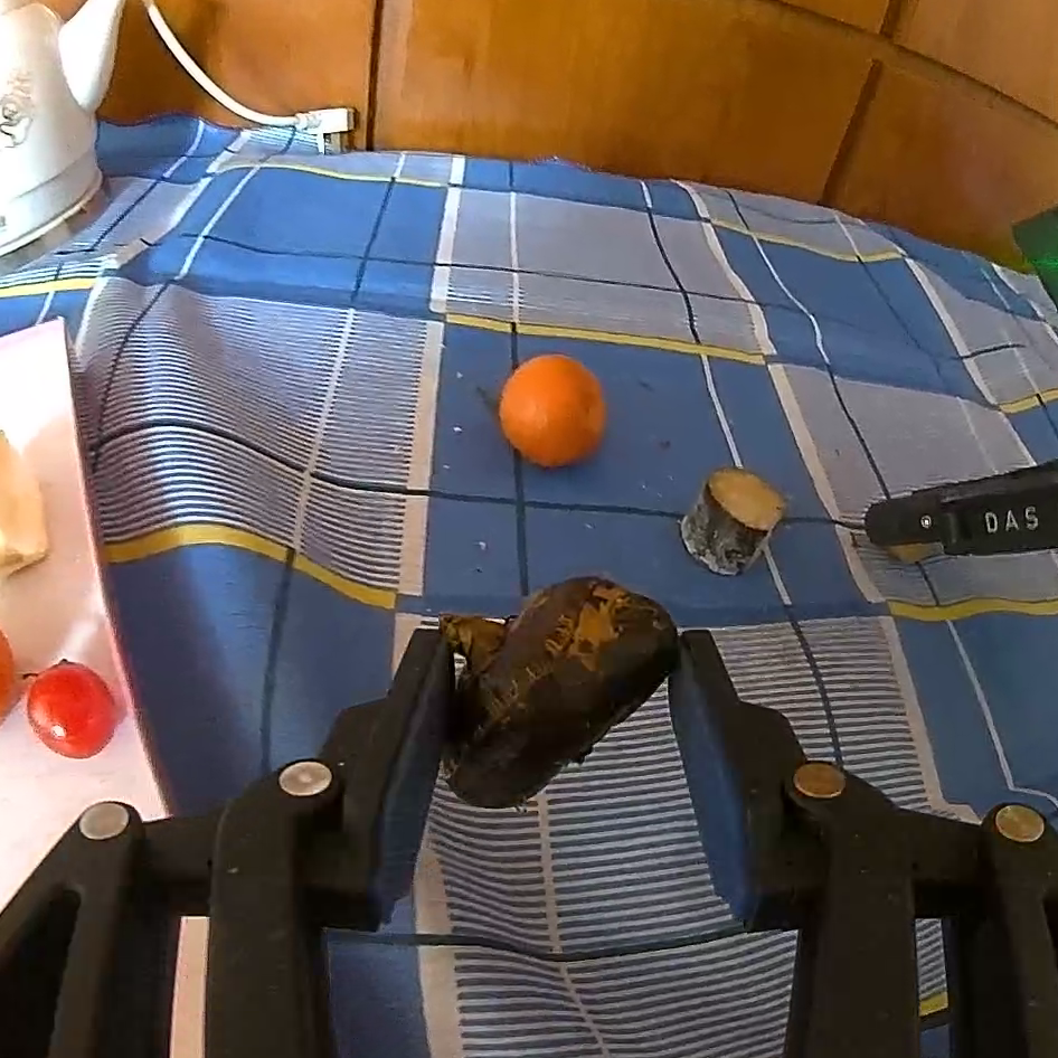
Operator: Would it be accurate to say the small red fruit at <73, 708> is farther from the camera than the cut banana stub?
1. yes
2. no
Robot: 2
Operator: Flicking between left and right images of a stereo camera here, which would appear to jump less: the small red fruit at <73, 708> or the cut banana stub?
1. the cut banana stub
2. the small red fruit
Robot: 1
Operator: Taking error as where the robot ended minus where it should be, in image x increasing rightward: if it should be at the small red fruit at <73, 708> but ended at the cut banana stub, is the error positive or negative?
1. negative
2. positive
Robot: 2
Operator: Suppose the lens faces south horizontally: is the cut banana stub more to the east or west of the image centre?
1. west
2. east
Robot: 1
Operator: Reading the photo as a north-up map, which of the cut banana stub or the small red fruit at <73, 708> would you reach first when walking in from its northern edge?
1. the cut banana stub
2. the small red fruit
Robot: 1
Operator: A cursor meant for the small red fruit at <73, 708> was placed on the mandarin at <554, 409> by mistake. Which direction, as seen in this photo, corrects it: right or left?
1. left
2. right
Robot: 1
